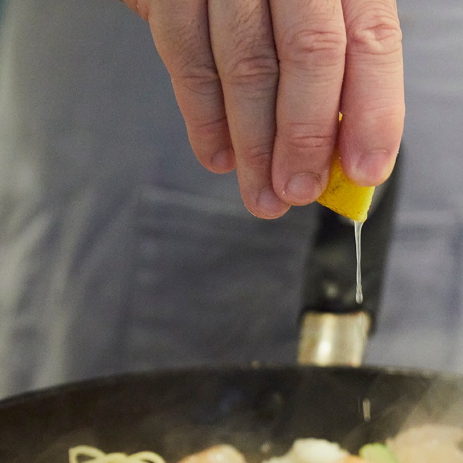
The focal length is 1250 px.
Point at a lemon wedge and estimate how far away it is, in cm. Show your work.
Pixel: (345, 193)
Opposite edges: (330, 164), (363, 220)
Apparent size = sqrt((363 - 330)^2 + (220 - 164)^2) = 65 px
Actual size ≈ 1.8 cm
Distance from the camera = focal length * actual size / apparent size = 1250 * 1.8 / 65 = 34.6 cm
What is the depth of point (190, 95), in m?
0.335
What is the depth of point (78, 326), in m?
0.572
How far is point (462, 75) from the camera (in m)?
0.551
